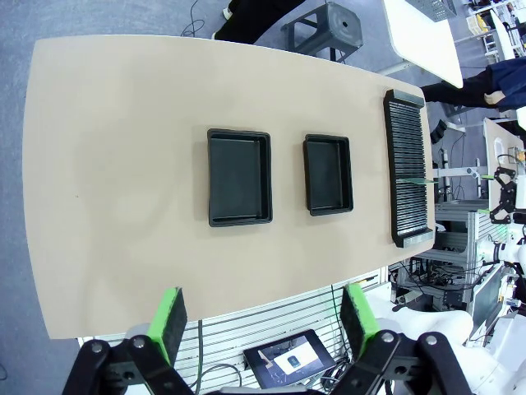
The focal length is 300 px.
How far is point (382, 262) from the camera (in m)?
0.837
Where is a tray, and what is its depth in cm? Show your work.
Pixel: (240, 201)
Edges: (210, 178), (270, 177)
Apparent size = √((270 − 210)² + (178 − 177)²) = 60 px
Real size ≈ 12.6 cm
Distance from the camera = focal length × real size ÷ apparent size = 300 × 12.6 ÷ 60 = 63.0 cm
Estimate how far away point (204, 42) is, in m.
0.567
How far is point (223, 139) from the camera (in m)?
0.598
